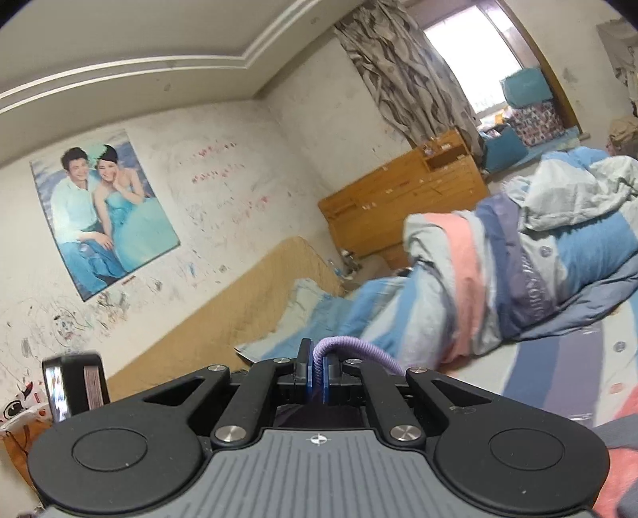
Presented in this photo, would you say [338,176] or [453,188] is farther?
[338,176]

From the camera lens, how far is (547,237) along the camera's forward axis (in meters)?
0.670

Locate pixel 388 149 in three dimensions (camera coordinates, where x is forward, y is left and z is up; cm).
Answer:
(255.5, -60.7, 123.3)

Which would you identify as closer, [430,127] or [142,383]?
[142,383]

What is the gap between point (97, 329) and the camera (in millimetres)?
1177

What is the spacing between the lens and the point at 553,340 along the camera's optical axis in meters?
0.628

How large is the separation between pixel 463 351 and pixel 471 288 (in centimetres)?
19.9

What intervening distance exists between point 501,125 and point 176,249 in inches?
110.06

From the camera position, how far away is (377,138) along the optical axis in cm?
255.7

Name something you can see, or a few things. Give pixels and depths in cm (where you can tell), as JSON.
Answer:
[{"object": "striped bed sheet", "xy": [566, 366], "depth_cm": 52.7}, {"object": "pink fleece garment", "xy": [622, 462]}]

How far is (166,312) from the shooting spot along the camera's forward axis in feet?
4.925

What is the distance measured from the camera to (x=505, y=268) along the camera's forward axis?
29.12 inches

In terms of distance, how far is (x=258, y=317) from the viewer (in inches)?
67.34

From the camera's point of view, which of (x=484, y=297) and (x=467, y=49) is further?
(x=467, y=49)

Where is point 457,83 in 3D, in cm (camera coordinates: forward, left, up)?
(212.3, -126.6, 185.9)

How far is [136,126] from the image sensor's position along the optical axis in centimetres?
163.9

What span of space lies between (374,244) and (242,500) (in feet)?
9.096

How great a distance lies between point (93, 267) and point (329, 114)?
2.452 metres
